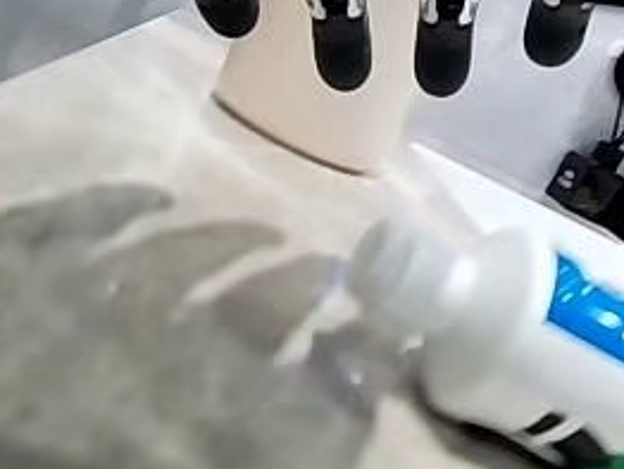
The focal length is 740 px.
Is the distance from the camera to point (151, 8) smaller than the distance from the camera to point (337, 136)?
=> No.
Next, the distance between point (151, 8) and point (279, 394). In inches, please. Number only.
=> 17.2
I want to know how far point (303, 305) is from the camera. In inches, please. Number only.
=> 6.4
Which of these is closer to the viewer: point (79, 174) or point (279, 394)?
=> point (279, 394)
